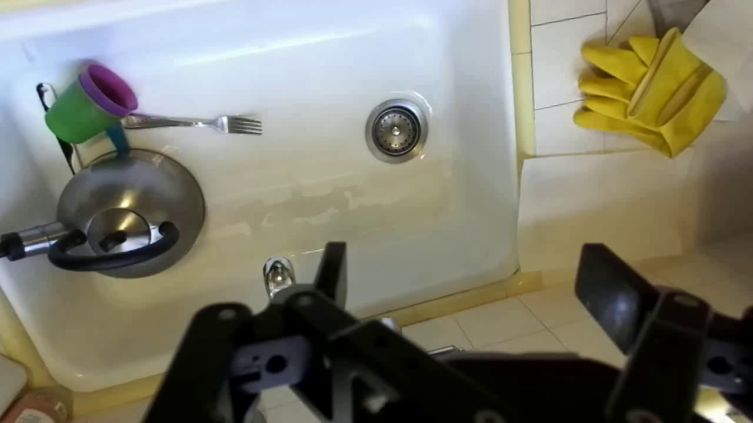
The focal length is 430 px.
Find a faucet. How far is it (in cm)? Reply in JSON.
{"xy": [278, 266], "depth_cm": 39.6}
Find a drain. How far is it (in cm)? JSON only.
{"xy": [396, 125], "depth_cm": 75.6}
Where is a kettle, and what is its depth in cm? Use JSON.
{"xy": [124, 231], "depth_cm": 57.0}
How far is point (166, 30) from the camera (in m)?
0.61
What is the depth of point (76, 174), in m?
0.59
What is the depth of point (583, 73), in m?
0.64
